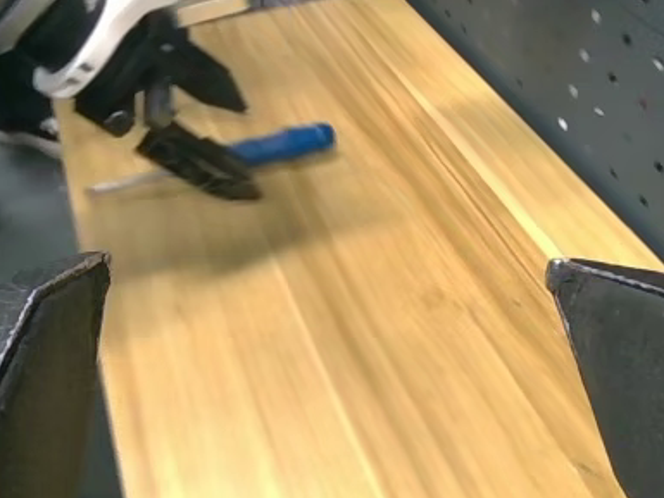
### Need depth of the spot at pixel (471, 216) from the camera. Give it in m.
0.384 meters

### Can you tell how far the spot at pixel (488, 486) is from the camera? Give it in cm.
28.3 centimeters

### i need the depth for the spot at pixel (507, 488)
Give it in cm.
28.4 centimeters

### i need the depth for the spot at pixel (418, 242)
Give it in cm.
36.9 centimeters

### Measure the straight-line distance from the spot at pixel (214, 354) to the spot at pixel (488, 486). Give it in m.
0.131 meters

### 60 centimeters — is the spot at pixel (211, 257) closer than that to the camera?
Yes

